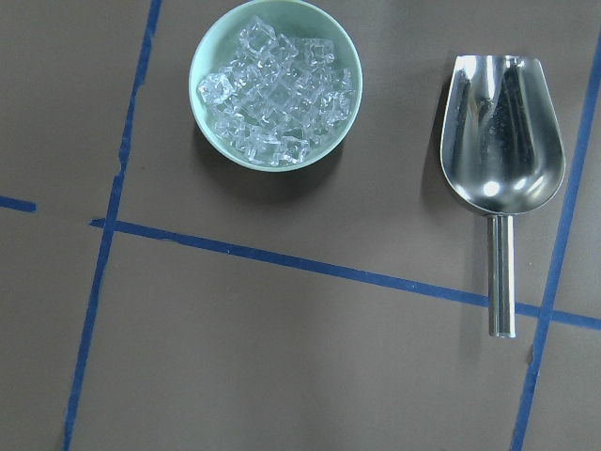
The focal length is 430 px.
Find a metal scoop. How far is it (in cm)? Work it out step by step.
Position in the image: (501, 152)
Opposite edges: (466, 200), (560, 181)
Size in pixels = sqrt((560 - 466)^2 + (200 - 181)^2) = 96 px
Physical size ≈ 7.4 cm
Distance = focal length * physical size / size in pixels = 430 * 7.4 / 96 = 33.1 cm
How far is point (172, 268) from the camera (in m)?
0.399
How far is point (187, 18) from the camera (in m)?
0.398
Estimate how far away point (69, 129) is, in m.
0.403
